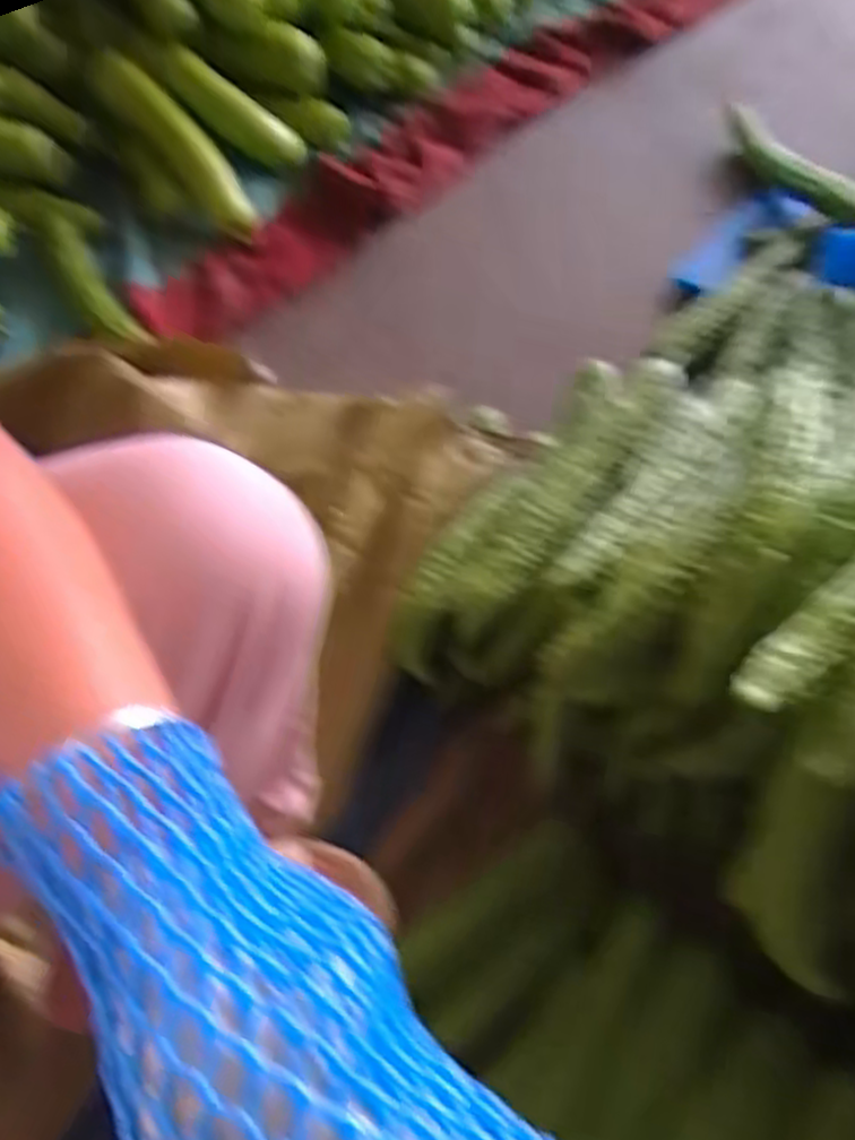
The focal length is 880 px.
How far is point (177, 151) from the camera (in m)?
1.028
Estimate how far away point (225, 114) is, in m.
1.054
